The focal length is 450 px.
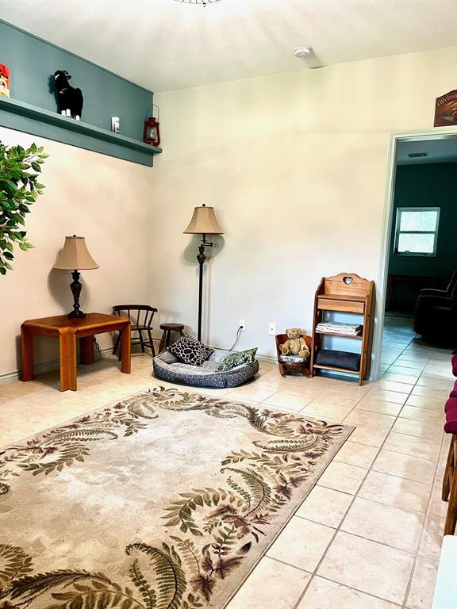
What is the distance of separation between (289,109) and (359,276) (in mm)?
1726

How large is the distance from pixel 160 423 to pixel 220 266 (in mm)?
2244

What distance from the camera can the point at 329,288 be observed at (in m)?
4.18

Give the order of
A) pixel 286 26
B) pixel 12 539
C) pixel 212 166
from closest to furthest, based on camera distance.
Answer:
pixel 12 539
pixel 286 26
pixel 212 166

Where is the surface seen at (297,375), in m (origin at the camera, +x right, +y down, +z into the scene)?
(0.64, 0.66, 4.17)

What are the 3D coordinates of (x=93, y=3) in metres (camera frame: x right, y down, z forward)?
(-0.94, -2.09, 3.13)

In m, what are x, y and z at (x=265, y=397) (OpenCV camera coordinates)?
(0.29, 0.73, 3.54)

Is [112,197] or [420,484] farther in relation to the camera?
[112,197]

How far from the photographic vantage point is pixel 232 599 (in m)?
1.52

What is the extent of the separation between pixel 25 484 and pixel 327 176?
3.45 meters

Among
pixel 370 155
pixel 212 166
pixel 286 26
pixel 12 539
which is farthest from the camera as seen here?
pixel 212 166

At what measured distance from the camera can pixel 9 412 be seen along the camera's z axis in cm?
310

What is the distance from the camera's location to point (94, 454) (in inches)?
98.7

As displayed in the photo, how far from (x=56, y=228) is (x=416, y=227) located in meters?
6.76

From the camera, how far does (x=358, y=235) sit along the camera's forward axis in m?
4.08

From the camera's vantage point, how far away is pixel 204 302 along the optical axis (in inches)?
196

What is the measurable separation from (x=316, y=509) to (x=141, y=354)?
3.16m

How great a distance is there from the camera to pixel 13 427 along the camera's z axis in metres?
2.86

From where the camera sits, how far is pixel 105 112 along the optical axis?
4.48 m

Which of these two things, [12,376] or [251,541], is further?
[12,376]

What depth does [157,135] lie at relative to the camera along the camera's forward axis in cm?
503

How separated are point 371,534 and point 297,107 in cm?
370

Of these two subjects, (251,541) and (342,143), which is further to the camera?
(342,143)
